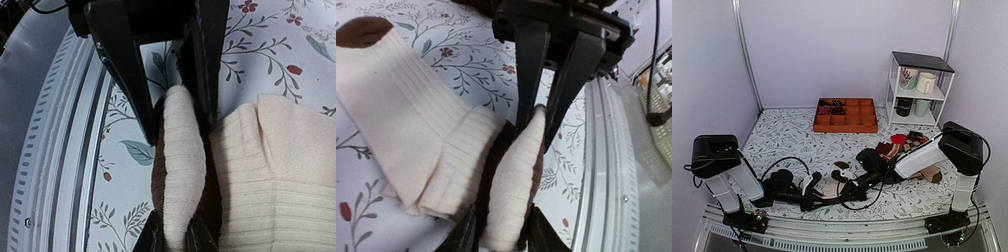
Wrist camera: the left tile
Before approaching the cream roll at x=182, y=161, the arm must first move 0 centimeters right and 3 centimeters up.
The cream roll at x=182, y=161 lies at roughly 9 centimeters from the camera.
